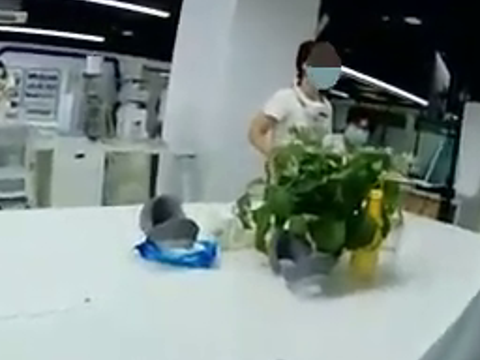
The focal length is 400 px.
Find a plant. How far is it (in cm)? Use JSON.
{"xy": [315, 188], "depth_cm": 84.0}
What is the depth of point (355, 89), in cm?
544.2
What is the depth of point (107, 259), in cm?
77.6
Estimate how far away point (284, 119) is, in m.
1.865
